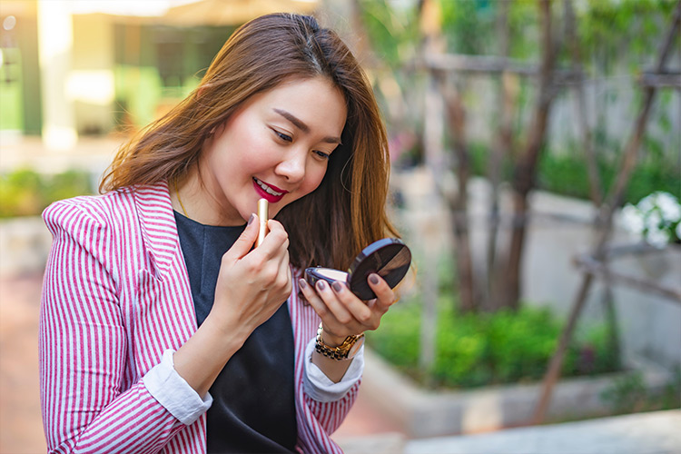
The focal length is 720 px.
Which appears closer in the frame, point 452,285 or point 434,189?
point 434,189

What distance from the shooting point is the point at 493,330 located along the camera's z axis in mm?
4184

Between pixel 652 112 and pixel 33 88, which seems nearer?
pixel 652 112

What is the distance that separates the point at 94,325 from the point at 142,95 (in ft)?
44.5

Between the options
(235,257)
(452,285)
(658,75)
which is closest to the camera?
(235,257)

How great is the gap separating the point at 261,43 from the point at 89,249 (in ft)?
1.52

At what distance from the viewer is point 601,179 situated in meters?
5.24

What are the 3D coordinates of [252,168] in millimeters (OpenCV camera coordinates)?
(-148, -99, 1207)

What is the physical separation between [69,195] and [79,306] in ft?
20.3

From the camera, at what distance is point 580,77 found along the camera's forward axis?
375cm

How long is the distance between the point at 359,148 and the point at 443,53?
10.4 feet

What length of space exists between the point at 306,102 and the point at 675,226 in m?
2.25

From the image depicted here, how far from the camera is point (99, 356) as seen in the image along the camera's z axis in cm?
111

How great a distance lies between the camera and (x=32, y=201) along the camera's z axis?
6824mm

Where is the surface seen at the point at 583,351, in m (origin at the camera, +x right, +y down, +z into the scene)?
(1.39, 0.71, 4.09)

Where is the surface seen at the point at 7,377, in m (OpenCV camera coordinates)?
(-1.89, 0.85, 4.07)

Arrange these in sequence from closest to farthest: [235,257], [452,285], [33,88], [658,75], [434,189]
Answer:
[235,257]
[658,75]
[434,189]
[452,285]
[33,88]

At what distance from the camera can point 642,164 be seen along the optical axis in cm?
482

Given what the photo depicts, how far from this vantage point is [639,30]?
15.4 ft

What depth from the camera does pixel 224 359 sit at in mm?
1115

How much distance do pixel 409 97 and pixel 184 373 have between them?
20.8 feet

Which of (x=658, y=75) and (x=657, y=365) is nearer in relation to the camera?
(x=658, y=75)

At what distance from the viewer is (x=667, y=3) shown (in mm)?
3930
